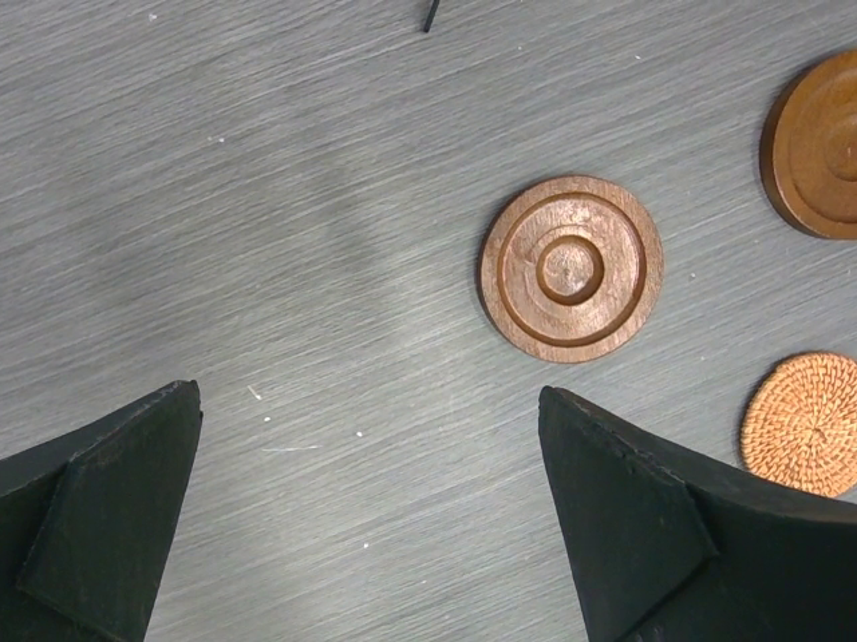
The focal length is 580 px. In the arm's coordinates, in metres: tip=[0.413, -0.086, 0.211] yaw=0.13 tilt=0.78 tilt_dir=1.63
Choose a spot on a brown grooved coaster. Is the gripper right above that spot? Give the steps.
Brown grooved coaster: pixel (852, 143)
Spot straight below the gripper: (347, 323)
Offset right in the image ≈ 0.298 m
Offset up in the image ≈ 0.107 m
Image right, in the arm's axes = (cos(yaw), sin(yaw)) = (cos(0.13), sin(0.13)) = (0.992, 0.130)
Image up, in the arm's axes = (-sin(yaw), cos(yaw)) = (-0.130, 0.992)
Move = offset right × image right + offset up × image up = 0.298 × (0.992, 0.130) + 0.107 × (-0.130, 0.992) = (0.282, 0.145) m
Target = tip + move = (0.413, -0.086) + (0.282, 0.145) = (0.695, 0.059) m
Length of the move = √(0.282² + 0.145²) = 0.317 m
Lined up (within 0.02 m)? 0.317 ≥ 0.02, so no
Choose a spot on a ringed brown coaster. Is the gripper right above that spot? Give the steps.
Ringed brown coaster: pixel (572, 246)
Spot straight below the gripper: (347, 323)
Offset right in the image ≈ 0.130 m
Offset up in the image ≈ 0.046 m
Image right, in the arm's axes = (cos(yaw), sin(yaw)) = (cos(0.13), sin(0.13)) = (0.992, 0.130)
Image up, in the arm's axes = (-sin(yaw), cos(yaw)) = (-0.130, 0.992)
Move = offset right × image right + offset up × image up = 0.130 × (0.992, 0.130) + 0.046 × (-0.130, 0.992) = (0.123, 0.063) m
Target = tip + move = (0.413, -0.086) + (0.123, 0.063) = (0.536, -0.023) m
Length of the move = √(0.123² + 0.063²) = 0.138 m
Lined up (within 0.02 m)? 0.138 ≥ 0.02, so no
